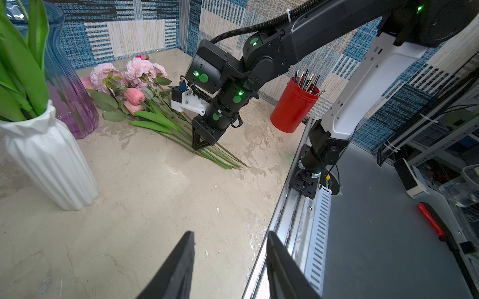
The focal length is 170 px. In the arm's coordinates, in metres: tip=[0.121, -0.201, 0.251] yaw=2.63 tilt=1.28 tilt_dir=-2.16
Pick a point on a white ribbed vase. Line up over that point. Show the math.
White ribbed vase: pixel (40, 142)
Where the gripper would land: (192, 296)
Error right in the picture ≈ -0.206 m
Error up in the picture ≈ 0.106 m
Picture right, in the arm's axes = (cos(yaw), sin(yaw)) = (cos(2.63), sin(2.63)) = (-0.872, 0.490)
Picture up, in the arm's axes = (-sin(yaw), cos(yaw)) = (-0.490, -0.872)
Move = error right × picture right + error up × picture up = -0.206 × (-0.872, 0.490) + 0.106 × (-0.490, -0.872) = (0.128, -0.193) m
Target = tip + move = (0.121, -0.201) + (0.128, -0.193) = (0.249, -0.394) m
Length of the move = √(0.128² + (-0.193)²) = 0.232 m
Lined up to begin with (within 0.02 m)? 0.232 ≥ 0.02, so no
